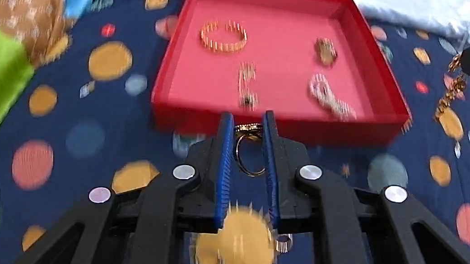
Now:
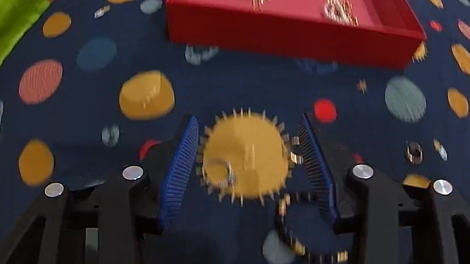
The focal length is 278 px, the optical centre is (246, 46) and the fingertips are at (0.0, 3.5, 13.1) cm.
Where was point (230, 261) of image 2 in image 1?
out of view
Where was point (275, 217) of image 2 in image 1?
out of view
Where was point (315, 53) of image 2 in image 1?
[301, 139]
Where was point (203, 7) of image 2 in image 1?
[189, 107]
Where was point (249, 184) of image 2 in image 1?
out of view
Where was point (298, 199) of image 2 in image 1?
out of view
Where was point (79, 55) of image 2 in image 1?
[68, 138]
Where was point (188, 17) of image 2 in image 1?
[173, 114]
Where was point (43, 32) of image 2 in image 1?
[30, 109]
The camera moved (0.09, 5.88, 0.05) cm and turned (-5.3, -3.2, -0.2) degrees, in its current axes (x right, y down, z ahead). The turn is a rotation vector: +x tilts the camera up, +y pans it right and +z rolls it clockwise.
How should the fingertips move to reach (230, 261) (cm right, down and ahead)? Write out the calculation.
Same point in image 1: out of view, so can't triangulate
Estimated depth ≈ 13.2 cm
Right of the camera ≈ -1.0 cm
Down from the camera ≈ 13.0 cm
From the fingertips = (right, down, depth) − fingertips = (-1.0, 13.0, 13.2) − (0.0, 3.5, 13.1) = (-1.0, 9.5, 0.1) cm
Between the fingers? no
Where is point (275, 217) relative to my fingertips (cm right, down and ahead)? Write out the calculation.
Same point in image 1: out of view, so can't triangulate
Estimated depth ≈ 15.5 cm
Right of the camera ≈ 1.9 cm
Down from the camera ≈ 11.1 cm
From the fingertips = (right, down, depth) − fingertips = (1.9, 11.1, 15.5) − (0.0, 3.5, 13.1) = (1.9, 7.6, 2.4) cm
Between the fingers? no
